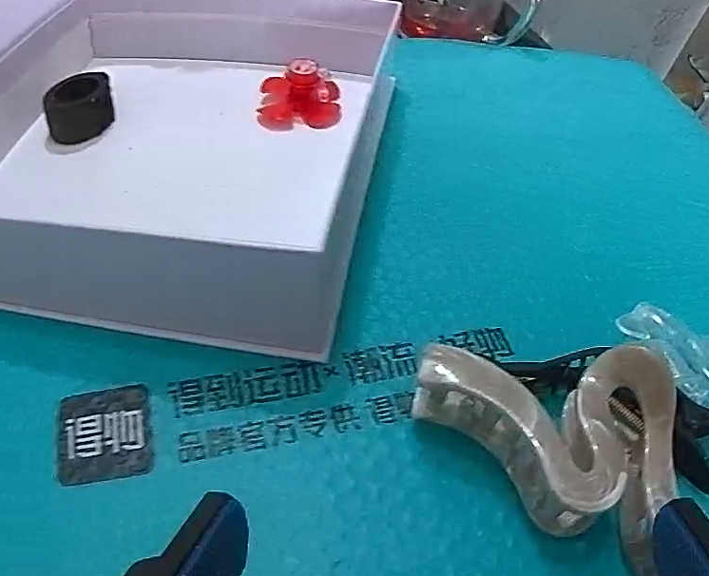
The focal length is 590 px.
**Who is nearer to the camera, point [287, 301] or point [291, 158]?**
Point [287, 301].

**camera to point [106, 529] distance pls
Answer in mm.**
Approx. 171 millimetres.

**Is point [700, 86] or is point [114, 511] the farther one from the camera?**
Point [700, 86].

**What depth would a depth sensor at the camera report for point [462, 268], in mm?**
Approx. 259 millimetres.

